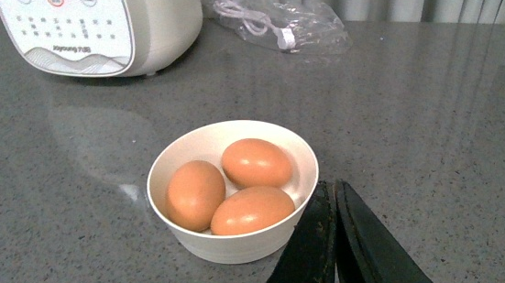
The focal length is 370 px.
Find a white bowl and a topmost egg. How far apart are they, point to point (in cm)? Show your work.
White bowl: at (206, 142), depth: about 29.8 cm
Topmost egg: at (253, 162), depth: about 27.8 cm
Offset in the image plane: about 4.3 cm
Depth offset = 29.8 - 27.8 = 2.0 cm
Straight-line distance = sqrt(offset in the image plane^2 + depth offset^2) = sqrt(4.3^2 + 2.0^2) = 4.7 cm
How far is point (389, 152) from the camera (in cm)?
35.0
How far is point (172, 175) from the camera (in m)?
0.27
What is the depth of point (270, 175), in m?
0.28
